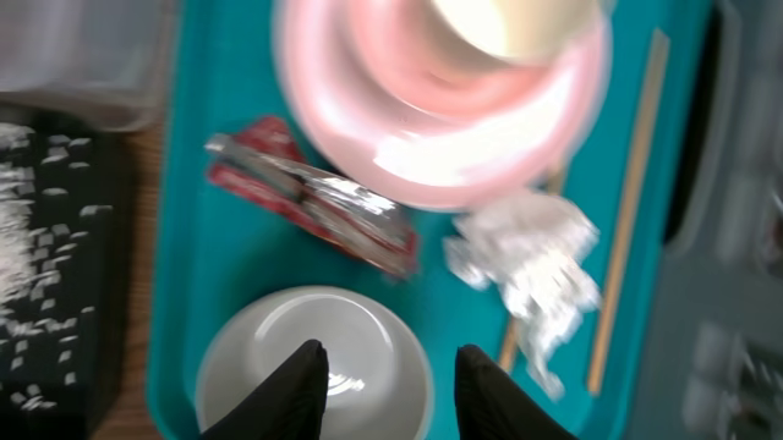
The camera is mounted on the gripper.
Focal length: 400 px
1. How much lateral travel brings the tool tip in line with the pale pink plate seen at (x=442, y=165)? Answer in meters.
0.030 m right
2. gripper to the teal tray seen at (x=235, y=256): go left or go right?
Left
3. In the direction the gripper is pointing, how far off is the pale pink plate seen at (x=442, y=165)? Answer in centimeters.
15.8 cm
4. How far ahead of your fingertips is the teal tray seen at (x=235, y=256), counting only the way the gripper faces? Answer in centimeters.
13.5 cm
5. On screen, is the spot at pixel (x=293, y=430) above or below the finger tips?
Below
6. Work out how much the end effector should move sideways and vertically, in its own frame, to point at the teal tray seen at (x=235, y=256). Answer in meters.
0.094 m left; 0.052 m down
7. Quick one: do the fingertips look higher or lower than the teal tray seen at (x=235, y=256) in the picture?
Lower
